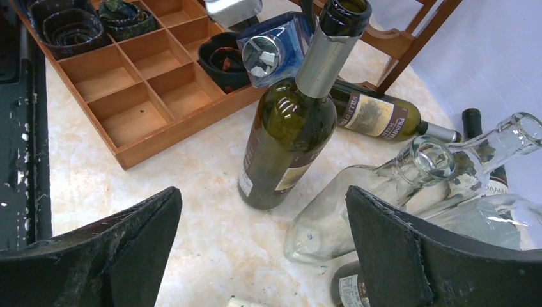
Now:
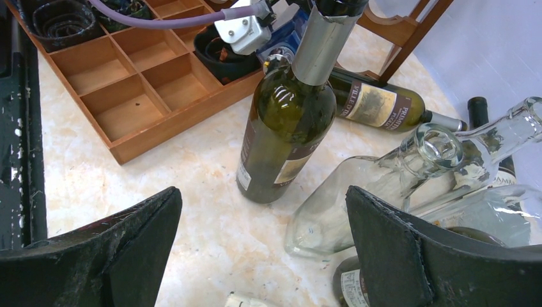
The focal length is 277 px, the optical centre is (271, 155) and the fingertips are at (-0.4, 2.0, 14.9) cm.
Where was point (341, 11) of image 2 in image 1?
[343, 32]
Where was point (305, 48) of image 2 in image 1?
[309, 64]
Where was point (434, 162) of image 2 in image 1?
[428, 172]
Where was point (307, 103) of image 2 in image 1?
[309, 114]
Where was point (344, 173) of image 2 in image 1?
[344, 181]
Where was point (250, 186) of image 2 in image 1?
[251, 192]
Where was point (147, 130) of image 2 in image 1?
[152, 137]
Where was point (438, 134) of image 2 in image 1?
[432, 146]
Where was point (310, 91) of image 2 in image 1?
[313, 103]
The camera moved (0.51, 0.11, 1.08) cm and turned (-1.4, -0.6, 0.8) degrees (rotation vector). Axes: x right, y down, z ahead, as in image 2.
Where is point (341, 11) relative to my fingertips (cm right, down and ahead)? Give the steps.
In image 1: (343, 32)
Lens distortion: small
Corrected for the turn = (343, 32) rotated by (1.4, 0.6, -0.8) degrees = (345, 22)
Shift in y = 22 - 11 = 11 px
Pixels from centre = 22 - 155 = -133 px
Depth = (focal length * move down - pixels from centre * move ahead) / shift = (277 * 0.11 - (-133) * 1.08) / 11 = (30.47 - (-143.64)) / 11 = 174.11 / 11 = 15.8 cm
Right of the camera = (x - centre x) * depth / focal length = (341 - 271) * 15.8 / 277 = 4.0 cm
Down from the camera = (y - centre y) * depth / focal length = (11 - 155) * 15.8 / 277 = -8.2 cm
From the fingertips = (right, down, depth) - fingertips = (4.0, -8.2, 15.8) - (-0.4, 2.0, 14.9) = (4.4, -10.2, 0.9) cm
Between the fingers? no
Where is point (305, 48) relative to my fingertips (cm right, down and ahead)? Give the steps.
In image 1: (309, 64)
Lens distortion: small
Corrected for the turn = (309, 64) rotated by (1.4, 0.6, -0.8) degrees = (311, 56)
Shift in y = 56 - 48 = 8 px, too small to triangulate
Estimated depth ~ 18.2 cm
Right of the camera = (x - centre x) * depth / focal length = (305 - 271) * 18.2 / 277 = 2.2 cm
Down from the camera = (y - centre y) * depth / focal length = (48 - 155) * 18.2 / 277 = -7.0 cm
From the fingertips = (right, down, depth) - fingertips = (2.2, -7.0, 18.2) - (-0.4, 2.0, 14.9) = (2.6, -9.0, 3.3) cm
Between the fingers? no
